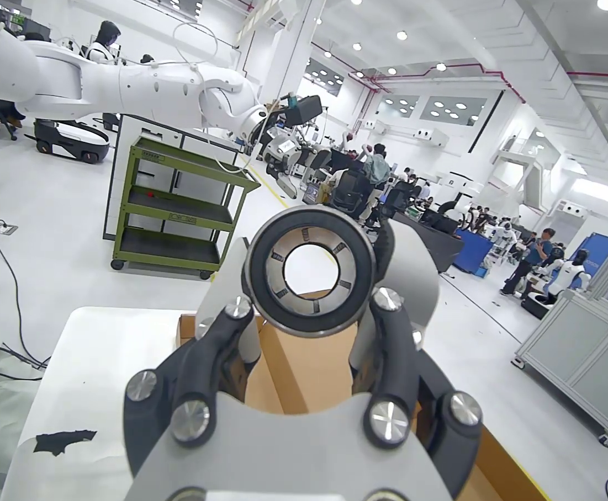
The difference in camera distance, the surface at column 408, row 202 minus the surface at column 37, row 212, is 2.2 m.
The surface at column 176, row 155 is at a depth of 1.5 m.
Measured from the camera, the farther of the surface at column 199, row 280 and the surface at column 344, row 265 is the surface at column 199, row 280.
